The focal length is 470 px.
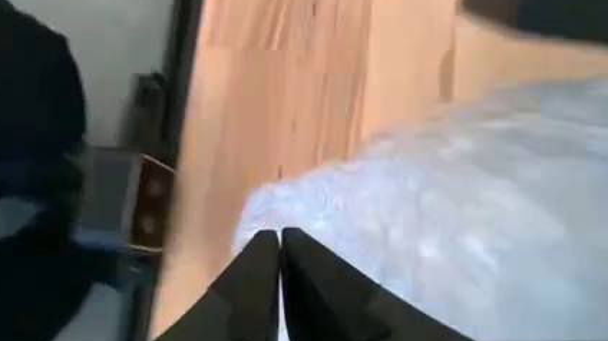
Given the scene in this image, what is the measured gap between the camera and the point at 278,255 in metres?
0.090

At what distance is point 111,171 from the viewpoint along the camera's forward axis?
20.6 cm

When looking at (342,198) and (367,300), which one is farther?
(342,198)

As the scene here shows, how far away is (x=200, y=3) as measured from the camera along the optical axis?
277 millimetres

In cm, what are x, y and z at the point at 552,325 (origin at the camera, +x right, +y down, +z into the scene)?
(10.7, 6.8, 21.6)

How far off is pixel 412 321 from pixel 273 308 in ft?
0.063

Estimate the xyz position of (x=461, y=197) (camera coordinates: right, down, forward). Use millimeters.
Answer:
(74, 13, 234)

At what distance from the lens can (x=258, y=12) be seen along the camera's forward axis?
273 millimetres

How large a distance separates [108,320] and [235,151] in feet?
0.383

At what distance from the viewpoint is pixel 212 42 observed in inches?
10.66

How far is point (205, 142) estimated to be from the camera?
25.7 cm

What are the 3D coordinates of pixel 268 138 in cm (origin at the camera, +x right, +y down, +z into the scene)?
(-2.0, -1.8, 25.6)

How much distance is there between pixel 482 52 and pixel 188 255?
7.48 inches

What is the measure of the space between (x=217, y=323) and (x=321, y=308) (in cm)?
1.8

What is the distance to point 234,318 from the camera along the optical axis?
0.205 feet

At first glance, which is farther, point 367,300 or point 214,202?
point 214,202

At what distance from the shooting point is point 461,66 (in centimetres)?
25.9

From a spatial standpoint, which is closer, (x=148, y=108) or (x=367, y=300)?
(x=367, y=300)

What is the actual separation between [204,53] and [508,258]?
191 mm

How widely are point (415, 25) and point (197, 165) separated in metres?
0.143

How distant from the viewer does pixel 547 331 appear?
0.217 meters
